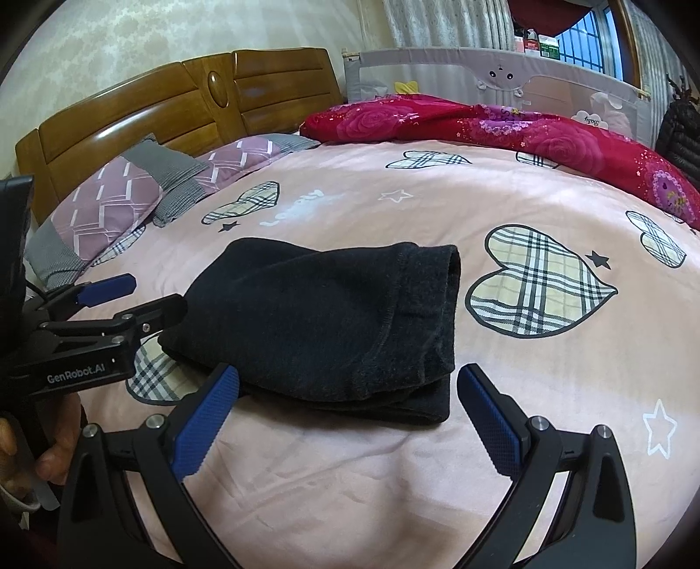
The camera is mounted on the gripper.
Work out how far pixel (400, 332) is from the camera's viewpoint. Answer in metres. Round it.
0.15 metres

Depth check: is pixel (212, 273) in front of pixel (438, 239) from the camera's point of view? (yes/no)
yes

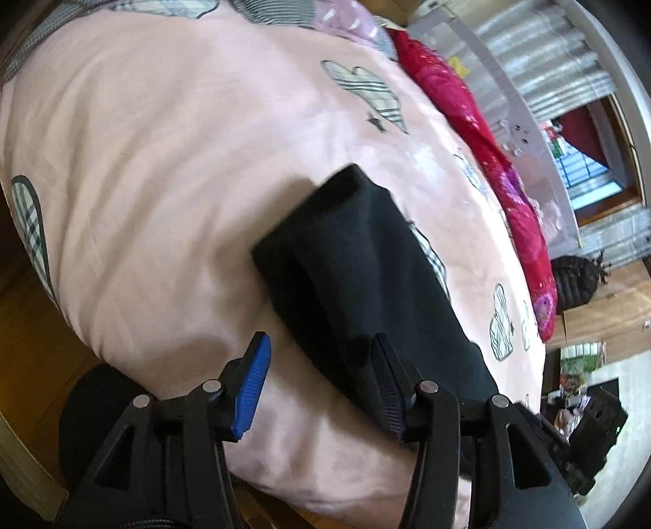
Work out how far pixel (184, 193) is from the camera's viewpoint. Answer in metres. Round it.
0.15 metres

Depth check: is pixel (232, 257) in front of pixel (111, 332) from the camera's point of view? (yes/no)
no

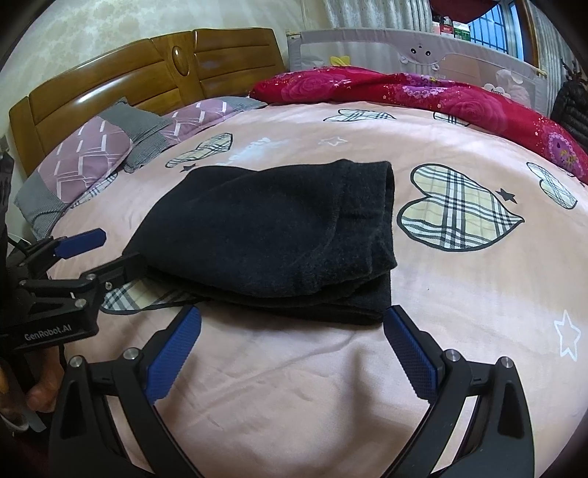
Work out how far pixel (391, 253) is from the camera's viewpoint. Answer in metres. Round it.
0.12 metres

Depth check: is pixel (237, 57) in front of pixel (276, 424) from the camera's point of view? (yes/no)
no

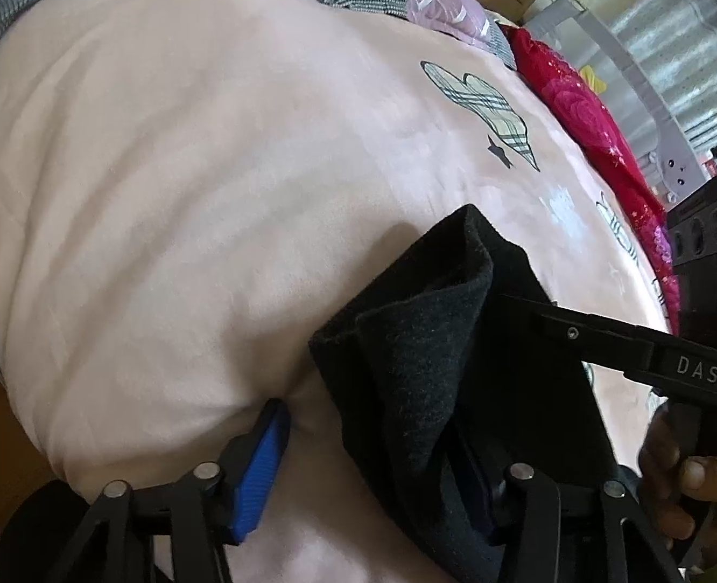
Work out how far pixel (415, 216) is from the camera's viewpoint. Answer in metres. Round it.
0.19 metres

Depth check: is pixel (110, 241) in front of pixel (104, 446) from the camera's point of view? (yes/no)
no

